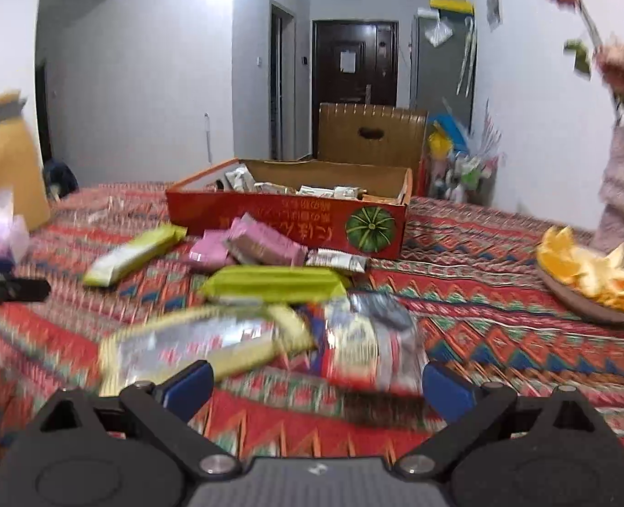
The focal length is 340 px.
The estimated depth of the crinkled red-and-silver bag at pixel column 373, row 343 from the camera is 0.21 metres.
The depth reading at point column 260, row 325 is 0.27 metres.
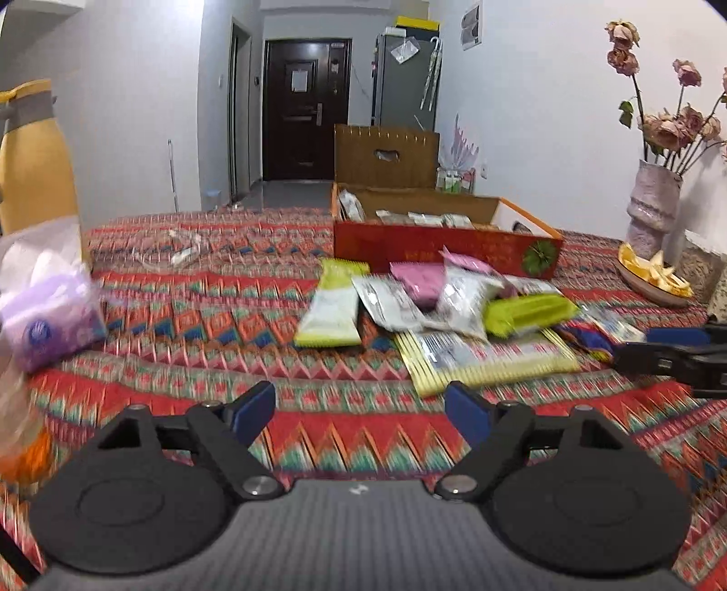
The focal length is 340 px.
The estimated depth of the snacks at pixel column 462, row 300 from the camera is 0.31 metres.
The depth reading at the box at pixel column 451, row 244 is 0.42 metres.
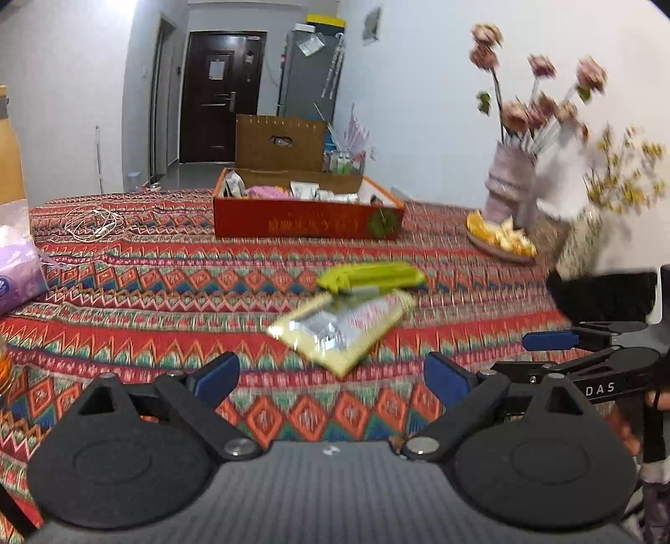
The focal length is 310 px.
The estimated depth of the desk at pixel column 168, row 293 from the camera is 0.34 metres.
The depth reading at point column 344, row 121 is 2.54 metres.
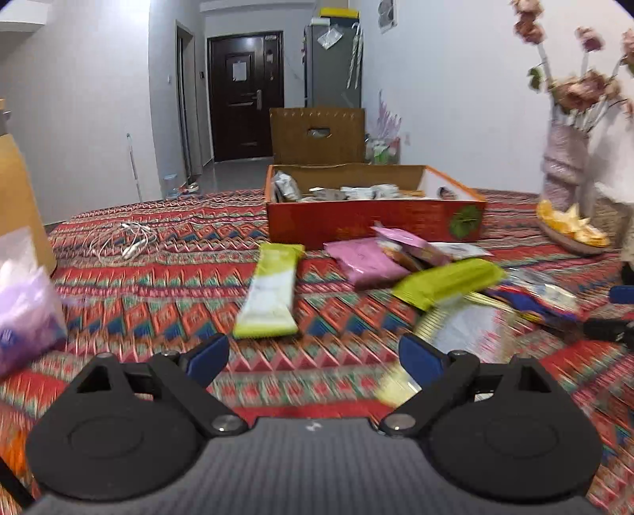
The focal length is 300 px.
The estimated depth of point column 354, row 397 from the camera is 0.21 metres.
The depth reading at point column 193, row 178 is 3.56 metres.
